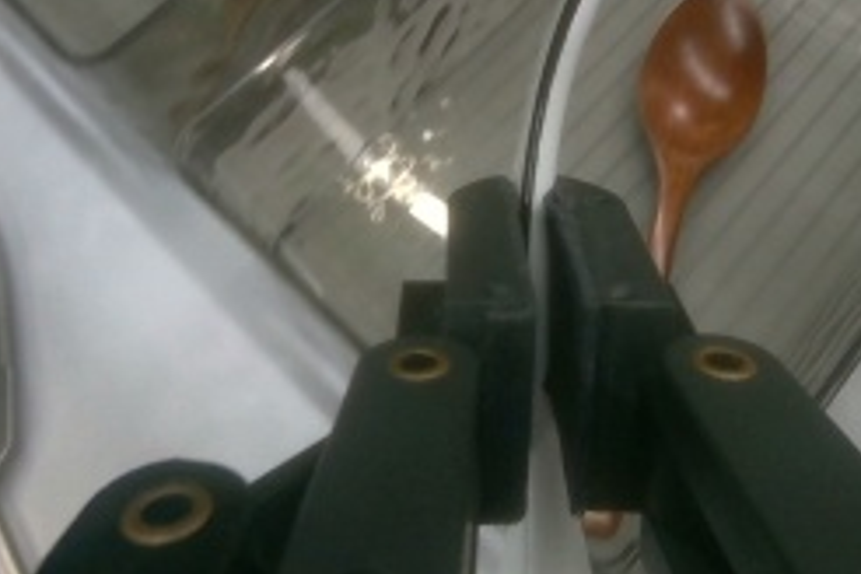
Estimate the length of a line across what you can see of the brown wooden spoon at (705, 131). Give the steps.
True span ≈ 3.3 cm
Endpoints: (645, 131), (747, 131)
Apparent span = 747 − 645 = 102 px
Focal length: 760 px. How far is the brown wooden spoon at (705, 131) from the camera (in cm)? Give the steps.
Distance from the camera = focal length × true span / apparent span = 760 × 3.3 / 102 = 24.6 cm
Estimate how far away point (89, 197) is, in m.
0.272
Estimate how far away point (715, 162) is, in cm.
25.9
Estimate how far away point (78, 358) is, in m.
0.249
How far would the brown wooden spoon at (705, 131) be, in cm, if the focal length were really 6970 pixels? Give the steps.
Distance from the camera = focal length × true span / apparent span = 6970 × 3.3 / 102 = 225.5 cm
